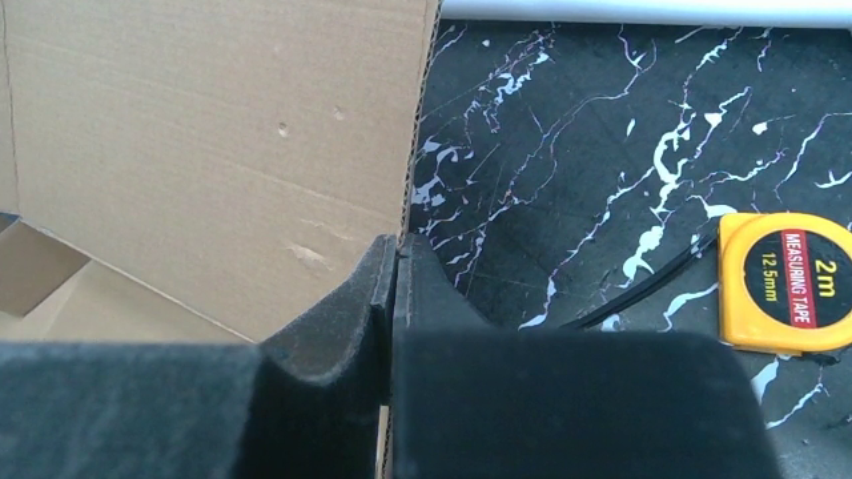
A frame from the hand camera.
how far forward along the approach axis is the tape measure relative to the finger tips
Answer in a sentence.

That'd be 35 mm.

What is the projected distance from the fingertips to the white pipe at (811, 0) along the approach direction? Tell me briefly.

About 153 mm.

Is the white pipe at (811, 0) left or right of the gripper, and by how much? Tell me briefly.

Something like 190 mm right.

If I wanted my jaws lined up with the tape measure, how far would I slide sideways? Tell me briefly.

Maybe 156 mm right.

